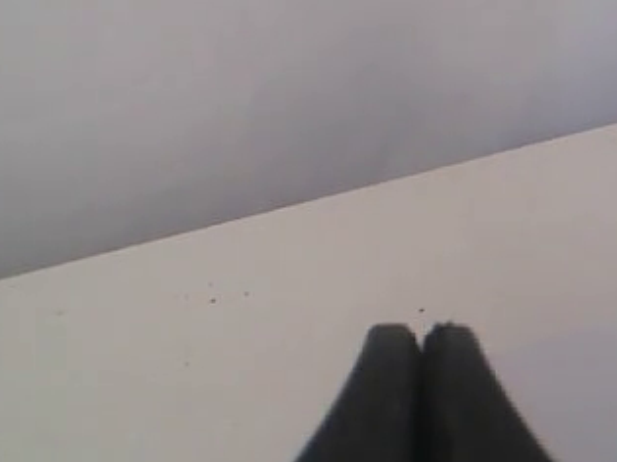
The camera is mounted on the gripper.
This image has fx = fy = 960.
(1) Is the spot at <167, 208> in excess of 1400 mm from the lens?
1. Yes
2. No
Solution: 2
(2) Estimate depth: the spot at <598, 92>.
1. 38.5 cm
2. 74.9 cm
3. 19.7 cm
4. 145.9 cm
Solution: 2
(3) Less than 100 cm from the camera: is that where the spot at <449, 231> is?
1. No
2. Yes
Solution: 2
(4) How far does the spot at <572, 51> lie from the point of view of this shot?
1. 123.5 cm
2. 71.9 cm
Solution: 2
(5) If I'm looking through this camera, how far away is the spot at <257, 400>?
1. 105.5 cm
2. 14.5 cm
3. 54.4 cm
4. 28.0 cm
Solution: 3
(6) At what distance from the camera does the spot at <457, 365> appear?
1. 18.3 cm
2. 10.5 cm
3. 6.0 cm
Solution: 2
